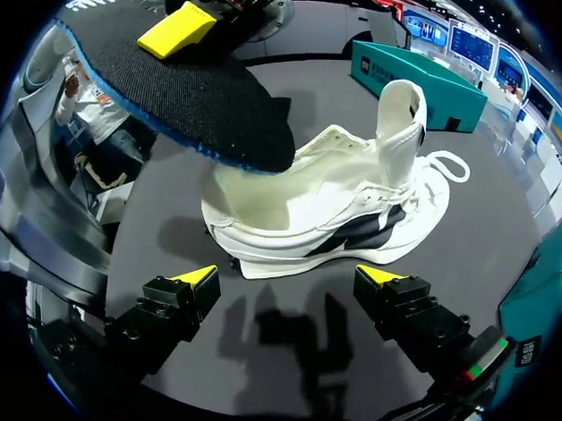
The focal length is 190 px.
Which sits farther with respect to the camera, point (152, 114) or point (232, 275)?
point (232, 275)

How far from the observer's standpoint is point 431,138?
0.30 meters

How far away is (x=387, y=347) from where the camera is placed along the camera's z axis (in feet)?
0.45

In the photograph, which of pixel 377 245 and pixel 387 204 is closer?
pixel 387 204

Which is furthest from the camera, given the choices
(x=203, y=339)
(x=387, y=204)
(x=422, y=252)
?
(x=422, y=252)

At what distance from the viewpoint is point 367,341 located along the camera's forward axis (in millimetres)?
146

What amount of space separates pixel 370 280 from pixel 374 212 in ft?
0.19

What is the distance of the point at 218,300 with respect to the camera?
7.46 inches

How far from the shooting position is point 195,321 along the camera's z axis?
7.5 centimetres

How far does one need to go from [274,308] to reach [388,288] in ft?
0.46

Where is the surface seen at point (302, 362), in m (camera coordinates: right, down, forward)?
(0.019, 0.154, 0.145)

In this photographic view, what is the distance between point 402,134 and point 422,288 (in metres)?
0.08

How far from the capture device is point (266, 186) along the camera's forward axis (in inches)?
6.50

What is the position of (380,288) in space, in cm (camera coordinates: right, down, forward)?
(4.8, 3.8, 7.7)

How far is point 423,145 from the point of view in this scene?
287mm

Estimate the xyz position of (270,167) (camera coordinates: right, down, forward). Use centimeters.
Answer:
(-0.5, -2.2, 9.4)

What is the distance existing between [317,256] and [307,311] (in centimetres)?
6.1

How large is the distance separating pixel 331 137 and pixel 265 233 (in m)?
0.09

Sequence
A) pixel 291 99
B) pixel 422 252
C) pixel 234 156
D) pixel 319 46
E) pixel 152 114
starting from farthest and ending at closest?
pixel 319 46 > pixel 291 99 > pixel 422 252 > pixel 234 156 > pixel 152 114

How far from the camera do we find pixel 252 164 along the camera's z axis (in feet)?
0.28

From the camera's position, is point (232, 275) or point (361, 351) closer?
point (361, 351)

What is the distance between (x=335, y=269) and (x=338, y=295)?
30mm

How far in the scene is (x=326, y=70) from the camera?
553mm
